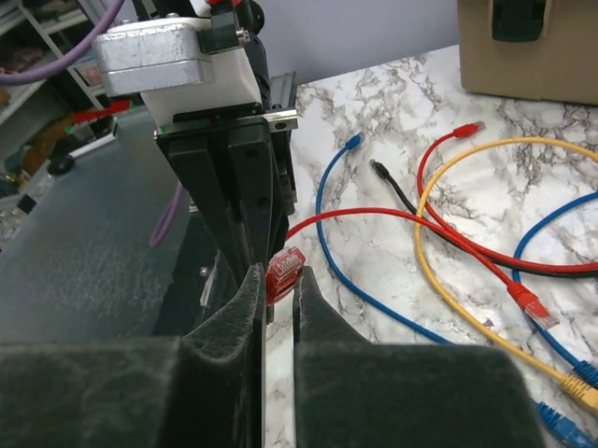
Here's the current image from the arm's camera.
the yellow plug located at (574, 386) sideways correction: right 197 mm
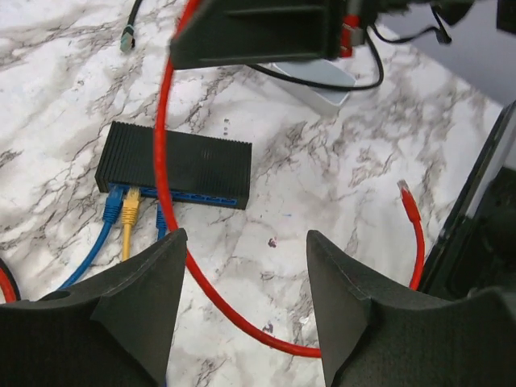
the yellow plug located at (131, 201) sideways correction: left 109 mm
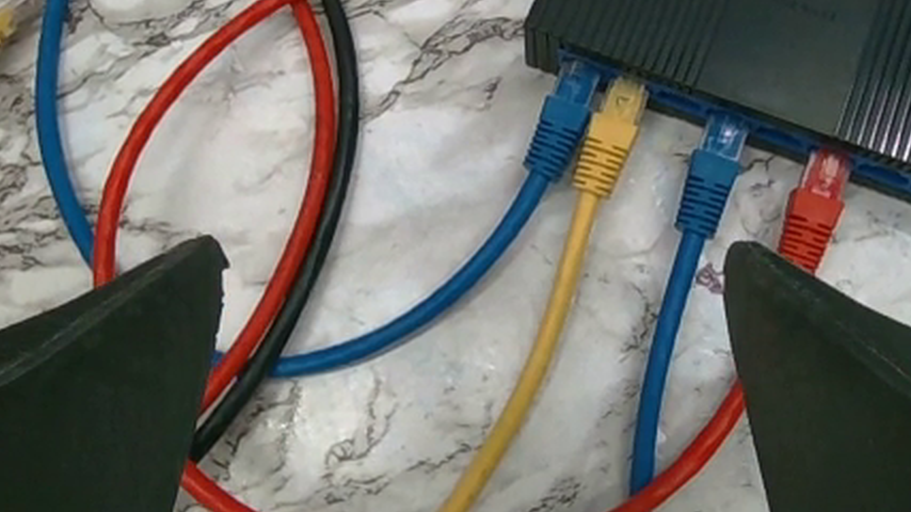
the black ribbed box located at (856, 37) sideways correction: right 100 mm
